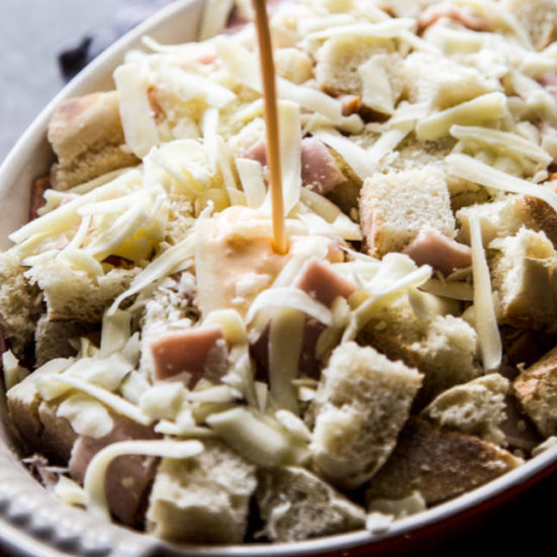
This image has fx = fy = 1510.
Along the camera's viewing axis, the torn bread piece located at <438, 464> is 46 centimetres out.
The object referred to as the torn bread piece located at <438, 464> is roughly 4 centimetres long.
